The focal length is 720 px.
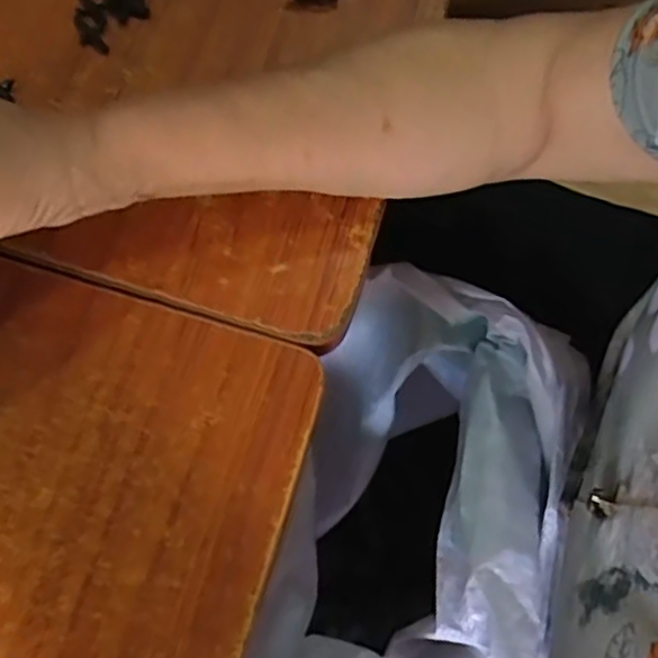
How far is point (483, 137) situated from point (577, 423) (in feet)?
0.628

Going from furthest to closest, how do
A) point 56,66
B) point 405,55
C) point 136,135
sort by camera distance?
point 56,66
point 405,55
point 136,135

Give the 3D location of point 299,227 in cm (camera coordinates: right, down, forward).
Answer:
(-1.5, -5.0, 35.8)

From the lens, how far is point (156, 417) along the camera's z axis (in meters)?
0.333

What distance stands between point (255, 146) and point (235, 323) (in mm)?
84

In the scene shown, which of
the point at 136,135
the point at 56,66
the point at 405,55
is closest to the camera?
the point at 136,135

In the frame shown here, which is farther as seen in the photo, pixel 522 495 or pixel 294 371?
pixel 522 495

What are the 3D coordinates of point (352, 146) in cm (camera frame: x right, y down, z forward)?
(1.1, -8.2, 32.2)

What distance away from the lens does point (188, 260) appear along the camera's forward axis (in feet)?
1.148

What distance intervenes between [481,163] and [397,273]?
116 millimetres

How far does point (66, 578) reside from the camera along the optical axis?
1.032 feet

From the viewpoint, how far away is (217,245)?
355 mm

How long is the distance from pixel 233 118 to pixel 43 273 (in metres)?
0.124

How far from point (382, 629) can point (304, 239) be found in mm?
465

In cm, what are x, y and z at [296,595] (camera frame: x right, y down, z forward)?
(-2.5, 20.4, 56.0)

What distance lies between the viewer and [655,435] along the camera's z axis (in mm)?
286

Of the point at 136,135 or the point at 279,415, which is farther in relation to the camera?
the point at 279,415

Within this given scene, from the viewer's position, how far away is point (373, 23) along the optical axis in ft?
1.304

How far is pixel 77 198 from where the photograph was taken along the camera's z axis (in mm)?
290

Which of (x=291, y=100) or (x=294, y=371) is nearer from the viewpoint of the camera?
(x=291, y=100)

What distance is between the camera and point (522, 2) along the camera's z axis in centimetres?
87.1

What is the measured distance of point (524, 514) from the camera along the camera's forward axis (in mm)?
405

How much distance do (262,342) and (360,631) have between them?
1.441 feet
